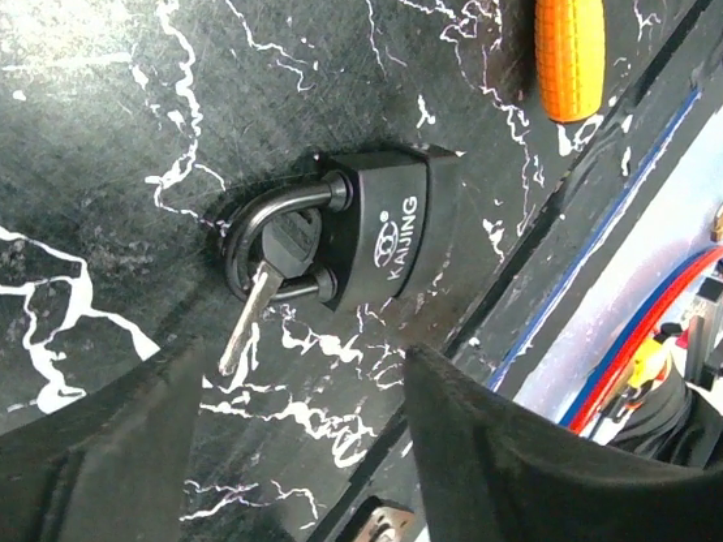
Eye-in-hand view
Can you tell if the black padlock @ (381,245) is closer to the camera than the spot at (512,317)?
yep
